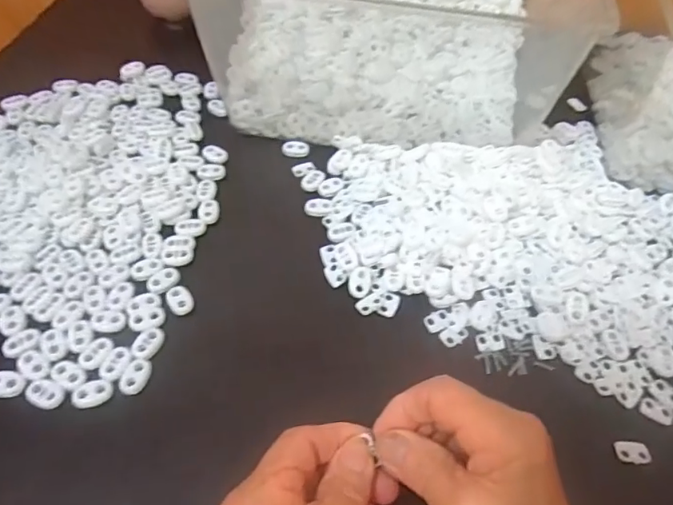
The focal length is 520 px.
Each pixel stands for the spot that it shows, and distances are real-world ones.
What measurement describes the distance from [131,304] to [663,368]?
353 mm

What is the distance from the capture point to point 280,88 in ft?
1.47

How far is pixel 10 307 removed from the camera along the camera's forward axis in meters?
0.34

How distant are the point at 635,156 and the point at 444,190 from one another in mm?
158

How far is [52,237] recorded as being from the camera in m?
0.38

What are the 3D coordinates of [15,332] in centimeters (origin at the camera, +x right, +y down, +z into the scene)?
(-20.6, 5.1, 33.3)

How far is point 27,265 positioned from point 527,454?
338 millimetres

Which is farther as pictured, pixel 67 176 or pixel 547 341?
pixel 67 176

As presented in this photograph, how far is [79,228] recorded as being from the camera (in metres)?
0.38

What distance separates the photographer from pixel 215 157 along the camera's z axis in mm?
440

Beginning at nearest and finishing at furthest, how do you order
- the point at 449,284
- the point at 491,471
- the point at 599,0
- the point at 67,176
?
1. the point at 491,471
2. the point at 449,284
3. the point at 67,176
4. the point at 599,0

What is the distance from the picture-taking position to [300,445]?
24.2cm

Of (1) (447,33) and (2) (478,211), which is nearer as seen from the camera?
(2) (478,211)

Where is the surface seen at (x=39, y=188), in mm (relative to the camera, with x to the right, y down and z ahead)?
(-226, -48, 394)

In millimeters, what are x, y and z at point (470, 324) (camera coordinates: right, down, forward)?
(91, 49, 350)

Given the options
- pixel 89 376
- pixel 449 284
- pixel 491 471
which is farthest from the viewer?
pixel 449 284

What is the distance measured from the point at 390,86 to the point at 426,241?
18.0cm

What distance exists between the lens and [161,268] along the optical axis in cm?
36.7

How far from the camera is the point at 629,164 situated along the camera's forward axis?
0.42 metres

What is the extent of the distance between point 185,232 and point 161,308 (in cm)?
6.7

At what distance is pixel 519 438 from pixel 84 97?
0.47 m

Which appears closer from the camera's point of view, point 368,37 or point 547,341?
point 547,341

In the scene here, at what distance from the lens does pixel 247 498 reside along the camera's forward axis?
0.21 m
